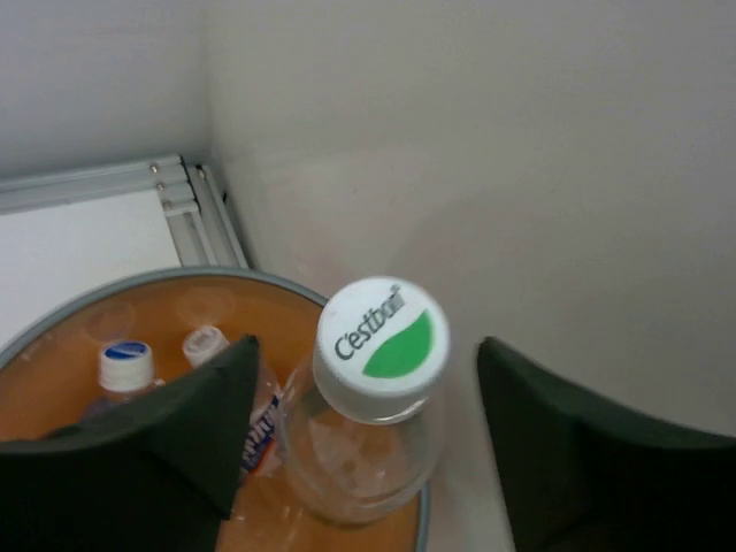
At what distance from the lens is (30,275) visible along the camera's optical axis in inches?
18.42

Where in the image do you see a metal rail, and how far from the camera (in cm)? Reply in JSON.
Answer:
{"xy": [197, 212], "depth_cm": 57.2}

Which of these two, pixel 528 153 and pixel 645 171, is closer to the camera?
pixel 645 171

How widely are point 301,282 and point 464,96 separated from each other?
26.5cm

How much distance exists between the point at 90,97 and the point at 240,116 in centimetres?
17.2

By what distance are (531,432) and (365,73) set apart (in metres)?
0.22

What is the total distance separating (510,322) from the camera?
0.701 feet

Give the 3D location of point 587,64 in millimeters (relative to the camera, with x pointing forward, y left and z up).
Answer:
(155, -73, 75)

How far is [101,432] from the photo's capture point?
0.07 metres

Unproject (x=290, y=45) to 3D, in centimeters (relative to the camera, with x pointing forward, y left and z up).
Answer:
(32.1, 6.2, 16.9)

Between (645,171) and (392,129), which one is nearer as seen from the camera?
(645,171)

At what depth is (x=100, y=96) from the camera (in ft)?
1.60

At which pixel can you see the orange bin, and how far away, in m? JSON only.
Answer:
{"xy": [139, 289], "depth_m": 0.255}

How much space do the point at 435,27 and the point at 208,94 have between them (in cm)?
42.8

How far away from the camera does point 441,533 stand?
0.32 metres

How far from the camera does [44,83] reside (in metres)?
0.45

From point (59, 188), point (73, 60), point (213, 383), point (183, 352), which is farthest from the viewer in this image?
point (59, 188)

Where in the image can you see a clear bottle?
(358, 450)

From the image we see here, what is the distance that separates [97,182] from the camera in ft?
1.78

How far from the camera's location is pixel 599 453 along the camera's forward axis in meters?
0.07
